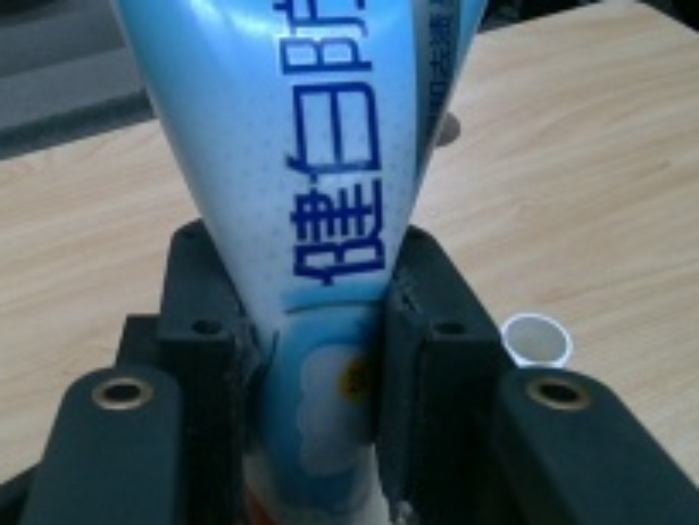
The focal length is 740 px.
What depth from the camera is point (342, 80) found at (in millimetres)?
81

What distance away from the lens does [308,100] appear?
0.080 m

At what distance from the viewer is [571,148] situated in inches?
19.32

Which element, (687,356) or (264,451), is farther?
(687,356)

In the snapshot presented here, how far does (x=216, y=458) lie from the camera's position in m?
0.080

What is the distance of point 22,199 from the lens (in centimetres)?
43.3

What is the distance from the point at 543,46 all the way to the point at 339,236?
0.537 metres

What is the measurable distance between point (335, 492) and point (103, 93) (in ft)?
5.301

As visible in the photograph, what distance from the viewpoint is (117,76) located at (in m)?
1.613

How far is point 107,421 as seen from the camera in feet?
0.212

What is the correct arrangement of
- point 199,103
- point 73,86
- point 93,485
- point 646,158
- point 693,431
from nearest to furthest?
point 93,485
point 199,103
point 693,431
point 646,158
point 73,86

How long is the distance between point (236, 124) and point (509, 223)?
374 mm

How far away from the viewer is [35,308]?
14.73 inches

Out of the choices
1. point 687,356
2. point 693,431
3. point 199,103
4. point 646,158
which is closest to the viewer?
point 199,103

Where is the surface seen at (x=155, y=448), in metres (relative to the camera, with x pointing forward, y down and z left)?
(0.062, 0.016, 0.017)

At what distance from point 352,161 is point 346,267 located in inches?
0.48

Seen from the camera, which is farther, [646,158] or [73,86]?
[73,86]

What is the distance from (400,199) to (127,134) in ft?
1.414

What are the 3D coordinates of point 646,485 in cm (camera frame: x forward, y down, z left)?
(6.4, 1.8, -2.3)

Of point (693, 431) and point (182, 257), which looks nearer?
point (182, 257)

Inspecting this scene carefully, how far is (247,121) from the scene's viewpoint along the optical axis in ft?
0.262

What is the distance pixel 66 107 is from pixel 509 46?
1209mm

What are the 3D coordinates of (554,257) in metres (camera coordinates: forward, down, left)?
(0.423, -0.003, -0.107)
